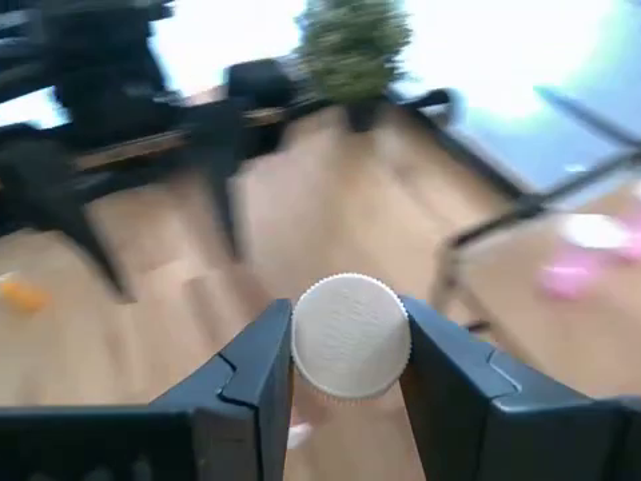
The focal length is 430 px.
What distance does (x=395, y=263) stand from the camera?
1.679 ft

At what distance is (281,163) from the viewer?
2.111 ft

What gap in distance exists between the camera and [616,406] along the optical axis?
4.2 cm

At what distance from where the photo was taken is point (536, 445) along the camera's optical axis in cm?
5.2

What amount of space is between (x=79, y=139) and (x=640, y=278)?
36.4 cm

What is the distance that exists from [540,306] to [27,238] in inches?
25.14

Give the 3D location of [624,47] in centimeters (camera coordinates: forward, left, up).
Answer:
(225.5, -155.5, 99.0)

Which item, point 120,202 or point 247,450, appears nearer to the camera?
point 247,450

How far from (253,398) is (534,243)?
12.79 inches

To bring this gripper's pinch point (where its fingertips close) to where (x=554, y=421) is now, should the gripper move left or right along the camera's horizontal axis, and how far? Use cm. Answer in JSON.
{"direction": "right", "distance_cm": 1.9}

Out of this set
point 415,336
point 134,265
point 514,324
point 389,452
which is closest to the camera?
point 415,336

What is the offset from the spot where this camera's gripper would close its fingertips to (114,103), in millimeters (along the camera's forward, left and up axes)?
(101, 109, 86)

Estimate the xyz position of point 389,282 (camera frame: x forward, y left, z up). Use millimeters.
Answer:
(497, -78, -48)

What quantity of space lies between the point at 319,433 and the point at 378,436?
54 mm

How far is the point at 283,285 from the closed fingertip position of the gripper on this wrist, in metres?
0.40

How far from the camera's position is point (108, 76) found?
0.688ft

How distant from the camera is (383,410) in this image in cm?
40.9

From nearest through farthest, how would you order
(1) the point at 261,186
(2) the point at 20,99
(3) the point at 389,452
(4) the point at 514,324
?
(4) the point at 514,324 → (3) the point at 389,452 → (1) the point at 261,186 → (2) the point at 20,99

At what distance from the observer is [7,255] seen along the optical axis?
1.897 ft

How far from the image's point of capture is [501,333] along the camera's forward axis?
0.29m

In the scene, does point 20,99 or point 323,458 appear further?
point 20,99

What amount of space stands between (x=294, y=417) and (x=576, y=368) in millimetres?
247

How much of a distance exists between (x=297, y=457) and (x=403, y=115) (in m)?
0.51

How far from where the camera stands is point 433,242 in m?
0.53

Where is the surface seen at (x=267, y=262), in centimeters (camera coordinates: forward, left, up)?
(53.0, 6.5, -2.7)

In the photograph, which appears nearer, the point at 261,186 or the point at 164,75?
the point at 164,75

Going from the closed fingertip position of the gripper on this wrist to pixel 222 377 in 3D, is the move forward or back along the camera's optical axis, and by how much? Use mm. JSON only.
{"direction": "back", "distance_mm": 44}
